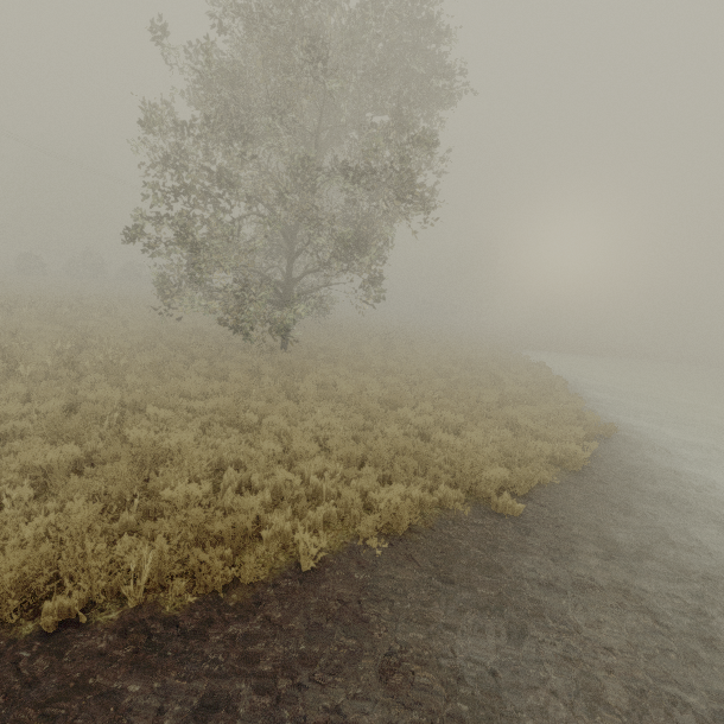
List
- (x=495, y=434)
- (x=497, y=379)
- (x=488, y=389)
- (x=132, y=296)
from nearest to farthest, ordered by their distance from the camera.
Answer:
(x=495, y=434) < (x=488, y=389) < (x=497, y=379) < (x=132, y=296)

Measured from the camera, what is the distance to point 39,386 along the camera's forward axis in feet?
30.8

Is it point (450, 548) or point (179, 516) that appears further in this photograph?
point (450, 548)

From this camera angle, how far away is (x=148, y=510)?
591 cm

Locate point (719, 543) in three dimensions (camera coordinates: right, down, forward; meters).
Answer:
(7.15, 3.62, 7.75)

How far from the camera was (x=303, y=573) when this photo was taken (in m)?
5.17

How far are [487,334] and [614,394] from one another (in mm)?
23279

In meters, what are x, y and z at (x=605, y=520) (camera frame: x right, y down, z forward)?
(4.97, 3.23, 7.87)

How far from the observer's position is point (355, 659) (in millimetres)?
4136

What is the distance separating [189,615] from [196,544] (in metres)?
1.07

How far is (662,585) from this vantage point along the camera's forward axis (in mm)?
6167

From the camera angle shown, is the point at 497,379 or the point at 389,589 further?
the point at 497,379

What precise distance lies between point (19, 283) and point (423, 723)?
3454 cm

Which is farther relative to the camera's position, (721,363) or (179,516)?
(721,363)

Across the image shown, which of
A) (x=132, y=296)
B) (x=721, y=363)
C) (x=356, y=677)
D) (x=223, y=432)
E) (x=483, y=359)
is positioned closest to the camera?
(x=356, y=677)

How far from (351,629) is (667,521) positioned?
765 cm

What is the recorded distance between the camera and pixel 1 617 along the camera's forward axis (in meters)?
3.89

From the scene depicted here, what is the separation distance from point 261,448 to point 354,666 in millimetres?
4794

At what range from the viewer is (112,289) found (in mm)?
33793

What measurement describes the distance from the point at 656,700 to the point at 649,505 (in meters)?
5.77

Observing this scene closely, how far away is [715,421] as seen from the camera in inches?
768

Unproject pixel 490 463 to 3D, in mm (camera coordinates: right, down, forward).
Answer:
(3007, 2375, 8969)
